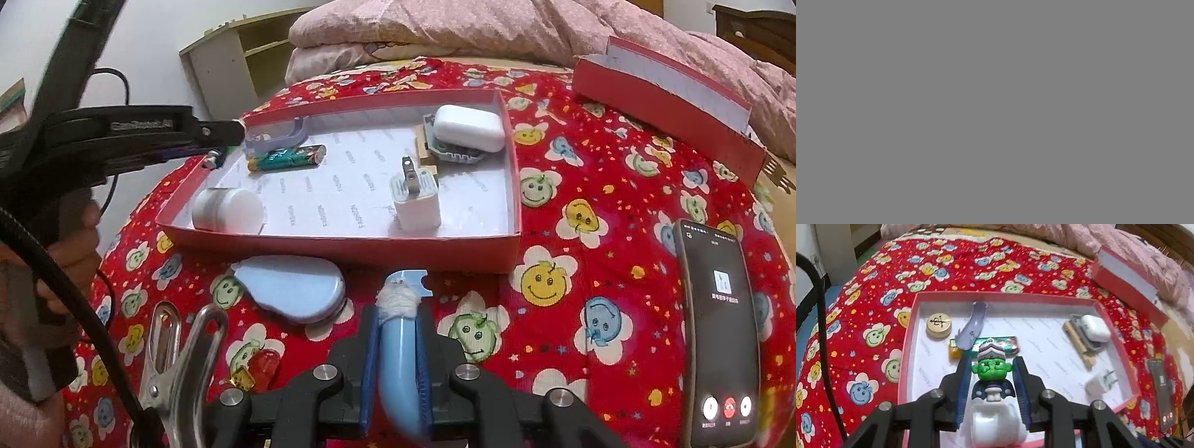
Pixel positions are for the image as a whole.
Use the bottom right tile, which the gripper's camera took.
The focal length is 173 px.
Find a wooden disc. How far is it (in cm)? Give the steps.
Position in the image: (938, 325)
Edge pixels: (939, 312), (939, 339)
Size in the image = 339 − 312 = 27 px
Actual size ≈ 3.3 cm
Depth = focal length × actual size / size in the image = 173 × 3.3 / 27 = 21.1 cm
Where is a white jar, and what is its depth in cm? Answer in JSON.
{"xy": [994, 425], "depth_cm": 11.1}
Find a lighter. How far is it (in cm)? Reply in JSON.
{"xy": [997, 345], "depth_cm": 12.7}
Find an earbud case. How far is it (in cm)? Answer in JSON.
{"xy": [1095, 327], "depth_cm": 20.8}
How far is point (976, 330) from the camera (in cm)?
19.8
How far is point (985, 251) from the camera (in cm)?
40.5
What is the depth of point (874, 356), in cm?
16.3
